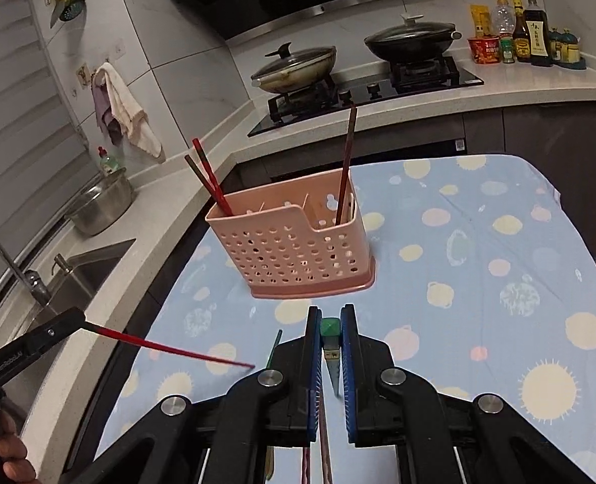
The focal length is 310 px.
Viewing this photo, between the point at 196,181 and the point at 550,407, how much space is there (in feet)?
2.88

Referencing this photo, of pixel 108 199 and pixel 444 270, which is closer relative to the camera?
pixel 444 270

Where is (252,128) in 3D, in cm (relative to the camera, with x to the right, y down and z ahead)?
(-16.1, -38.5, 101.8)

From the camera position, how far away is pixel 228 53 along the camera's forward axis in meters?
1.21

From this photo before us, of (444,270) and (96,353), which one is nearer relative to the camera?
(444,270)

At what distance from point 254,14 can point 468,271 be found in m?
1.24

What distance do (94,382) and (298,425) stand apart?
0.52 meters

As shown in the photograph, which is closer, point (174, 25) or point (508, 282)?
point (508, 282)

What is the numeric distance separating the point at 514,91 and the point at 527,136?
0.15 meters

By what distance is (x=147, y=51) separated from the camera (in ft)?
2.48

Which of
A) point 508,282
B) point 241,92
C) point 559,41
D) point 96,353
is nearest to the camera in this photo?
point 508,282

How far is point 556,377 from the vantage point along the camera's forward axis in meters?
0.20

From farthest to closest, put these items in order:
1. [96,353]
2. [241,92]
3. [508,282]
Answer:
1. [241,92]
2. [96,353]
3. [508,282]

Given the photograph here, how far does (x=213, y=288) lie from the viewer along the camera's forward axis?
509mm

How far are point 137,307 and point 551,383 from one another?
2.102ft

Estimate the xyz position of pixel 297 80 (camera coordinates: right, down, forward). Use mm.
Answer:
(-13, -527, 932)

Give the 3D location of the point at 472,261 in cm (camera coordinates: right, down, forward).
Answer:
(22.4, 2.6, 36.0)

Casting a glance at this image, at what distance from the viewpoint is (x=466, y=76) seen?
30.49 inches

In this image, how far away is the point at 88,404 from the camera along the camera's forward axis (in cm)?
37.5

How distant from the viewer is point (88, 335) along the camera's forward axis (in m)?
0.44

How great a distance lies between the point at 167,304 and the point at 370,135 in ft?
2.13

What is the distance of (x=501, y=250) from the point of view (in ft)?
1.15

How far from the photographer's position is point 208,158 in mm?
958
